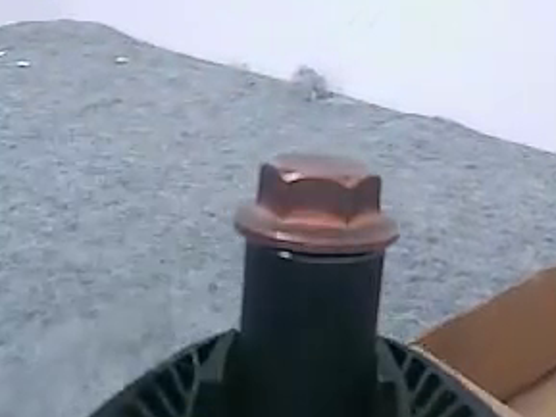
which one closer to camera, the copper bolt near (314, 206) or point (497, 37)?
copper bolt near (314, 206)
which one closer to camera, point (308, 285) or point (104, 118)?
point (308, 285)
which one closer to camera, the black sleeve near (303, 358) or point (97, 229)?
black sleeve near (303, 358)
which one closer to camera, point (360, 198) or point (102, 87)?
point (360, 198)
From the black sleeve near (303, 358), how far is the copper bolt near (314, 206)? Use m.
0.020
